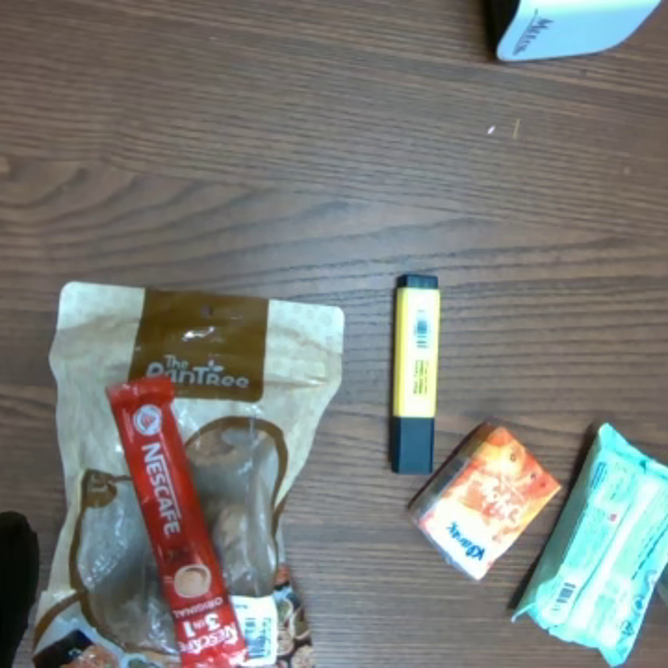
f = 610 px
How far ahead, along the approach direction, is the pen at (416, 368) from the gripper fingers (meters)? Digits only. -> 0.235
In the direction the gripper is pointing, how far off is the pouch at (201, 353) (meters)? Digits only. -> 0.218
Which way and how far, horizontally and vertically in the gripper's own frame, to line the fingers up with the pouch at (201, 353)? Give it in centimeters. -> left by 8.0, down by 8.1
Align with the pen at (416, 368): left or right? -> right
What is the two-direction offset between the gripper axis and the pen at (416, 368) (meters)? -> right by 0.039, down by 0.099
